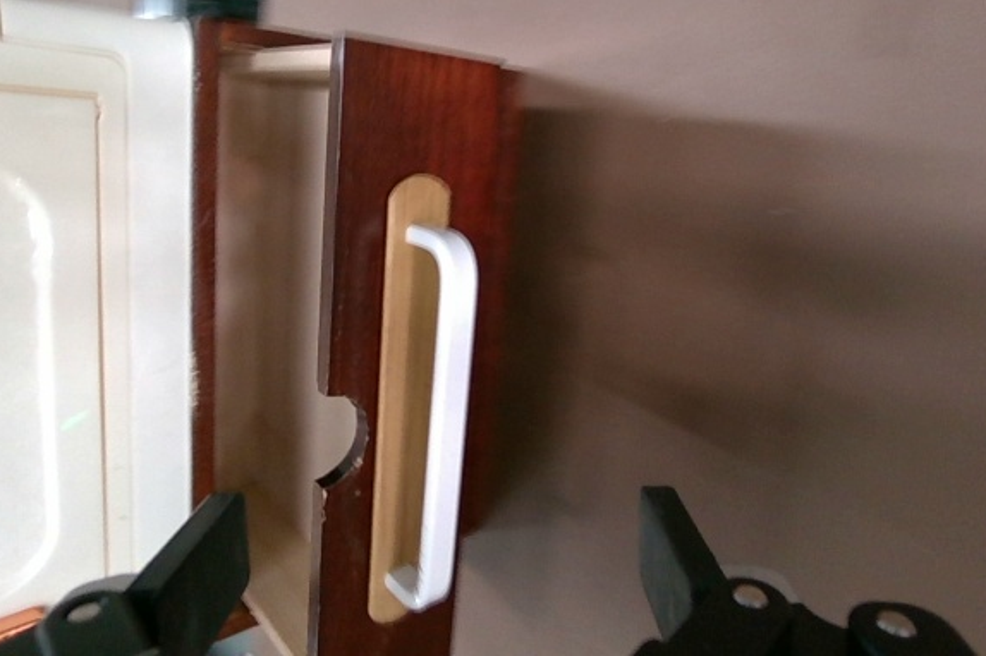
fingertip-to-white bar handle distance: 95 mm
